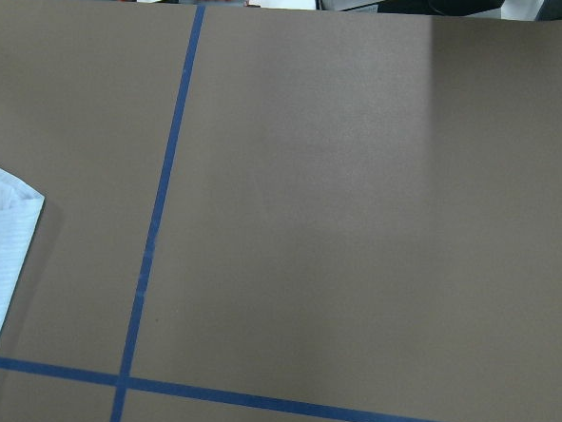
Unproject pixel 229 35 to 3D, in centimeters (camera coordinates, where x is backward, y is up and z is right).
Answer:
(-47.8, 19.2, -5.6)

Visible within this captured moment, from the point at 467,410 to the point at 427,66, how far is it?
0.33 m

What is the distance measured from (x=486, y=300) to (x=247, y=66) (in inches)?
12.94

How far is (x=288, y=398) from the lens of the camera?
38.4 centimetres

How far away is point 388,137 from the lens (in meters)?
0.44

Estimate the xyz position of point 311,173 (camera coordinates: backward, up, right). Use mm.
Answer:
(-433, 37, 30)

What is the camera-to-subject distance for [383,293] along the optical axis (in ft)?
1.31

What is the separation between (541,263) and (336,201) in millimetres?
191

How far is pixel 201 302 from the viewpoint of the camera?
410mm

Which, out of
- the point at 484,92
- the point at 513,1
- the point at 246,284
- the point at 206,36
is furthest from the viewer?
the point at 513,1

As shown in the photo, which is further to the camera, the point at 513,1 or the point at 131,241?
the point at 513,1

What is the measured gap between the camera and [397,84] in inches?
17.68

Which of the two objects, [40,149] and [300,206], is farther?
[40,149]

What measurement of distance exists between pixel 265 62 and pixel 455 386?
14.21 inches

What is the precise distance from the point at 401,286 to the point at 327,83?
0.22m

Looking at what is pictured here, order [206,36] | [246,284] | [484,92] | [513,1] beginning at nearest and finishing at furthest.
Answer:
1. [246,284]
2. [484,92]
3. [206,36]
4. [513,1]

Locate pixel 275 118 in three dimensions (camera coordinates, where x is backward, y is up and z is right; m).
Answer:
(-0.451, 0.095, -0.006)

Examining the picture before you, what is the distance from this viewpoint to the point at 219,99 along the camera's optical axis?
461 mm

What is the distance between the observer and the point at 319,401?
0.38 m

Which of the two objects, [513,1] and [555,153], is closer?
[555,153]

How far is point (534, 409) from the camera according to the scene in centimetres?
36.8

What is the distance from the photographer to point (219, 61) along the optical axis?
47.1 centimetres

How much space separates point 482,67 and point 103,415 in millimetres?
493
